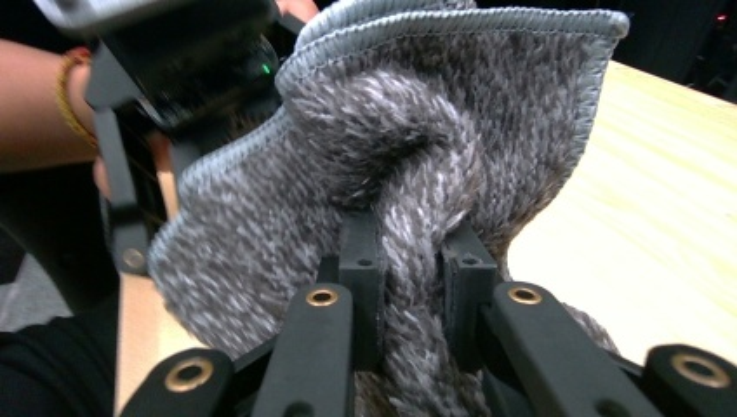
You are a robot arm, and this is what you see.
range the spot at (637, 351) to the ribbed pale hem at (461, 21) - 0.216 m
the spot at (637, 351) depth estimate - 0.205 m
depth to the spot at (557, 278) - 0.244 m
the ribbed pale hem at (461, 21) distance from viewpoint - 0.077 m
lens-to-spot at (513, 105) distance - 0.085 m
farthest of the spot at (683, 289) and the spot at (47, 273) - the spot at (47, 273)
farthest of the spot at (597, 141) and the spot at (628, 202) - the spot at (597, 141)
